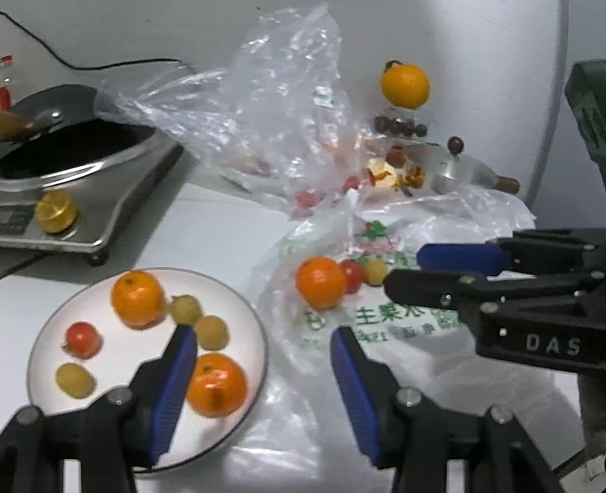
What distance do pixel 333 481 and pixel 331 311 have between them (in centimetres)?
15.1

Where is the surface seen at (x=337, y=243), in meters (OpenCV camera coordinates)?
(0.035, -0.004, 0.337)

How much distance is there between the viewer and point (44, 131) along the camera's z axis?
1.091ft

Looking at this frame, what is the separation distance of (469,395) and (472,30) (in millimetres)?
783

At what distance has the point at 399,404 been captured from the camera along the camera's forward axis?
74 millimetres

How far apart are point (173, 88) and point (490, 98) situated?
74.7cm

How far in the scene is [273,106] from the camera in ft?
1.211

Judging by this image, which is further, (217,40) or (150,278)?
(217,40)

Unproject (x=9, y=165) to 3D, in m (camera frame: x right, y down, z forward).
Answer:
(-0.403, -0.119, 0.306)

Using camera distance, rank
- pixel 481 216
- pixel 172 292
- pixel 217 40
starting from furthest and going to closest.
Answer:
pixel 217 40
pixel 481 216
pixel 172 292

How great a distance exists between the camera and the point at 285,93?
1.213 feet

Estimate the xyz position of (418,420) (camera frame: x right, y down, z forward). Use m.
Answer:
(0.029, 0.042, 0.068)

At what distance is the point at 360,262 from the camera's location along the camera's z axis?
1.102 feet

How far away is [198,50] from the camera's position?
55.7 cm

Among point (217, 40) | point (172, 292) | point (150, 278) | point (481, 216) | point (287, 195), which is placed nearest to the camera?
point (150, 278)

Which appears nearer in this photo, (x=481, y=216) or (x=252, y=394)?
(x=252, y=394)

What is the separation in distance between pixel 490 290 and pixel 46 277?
389mm

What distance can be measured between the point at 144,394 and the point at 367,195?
12.60 inches

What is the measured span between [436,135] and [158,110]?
632 millimetres

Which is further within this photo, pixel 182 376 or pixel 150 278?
pixel 150 278

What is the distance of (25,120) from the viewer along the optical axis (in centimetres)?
24.4

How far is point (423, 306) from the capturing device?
5.80 inches

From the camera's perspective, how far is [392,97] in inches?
22.08
